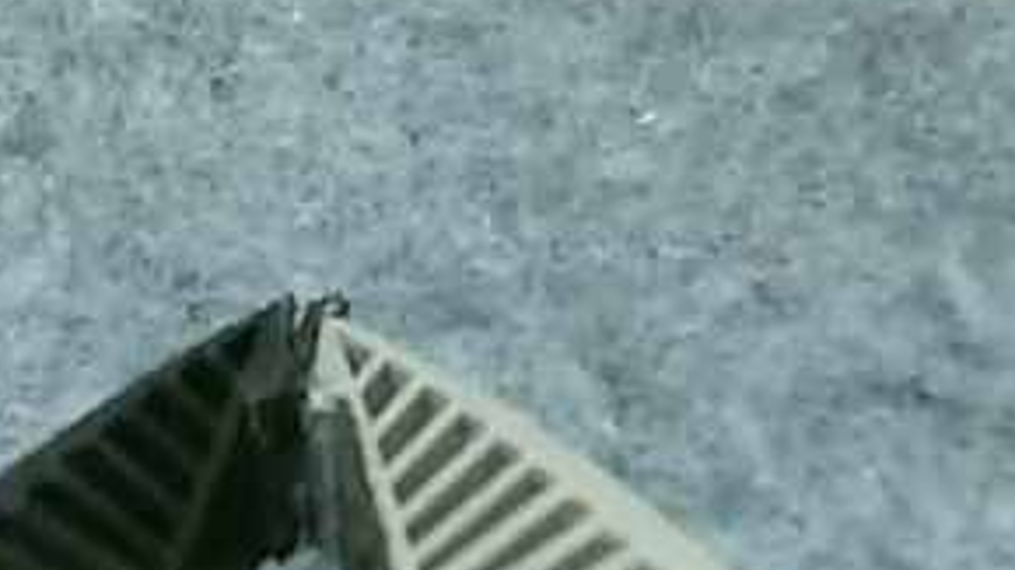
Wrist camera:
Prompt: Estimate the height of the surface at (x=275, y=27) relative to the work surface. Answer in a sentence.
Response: Its height is 0.000 metres.

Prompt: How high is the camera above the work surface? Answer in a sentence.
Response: It's 0.131 metres up.

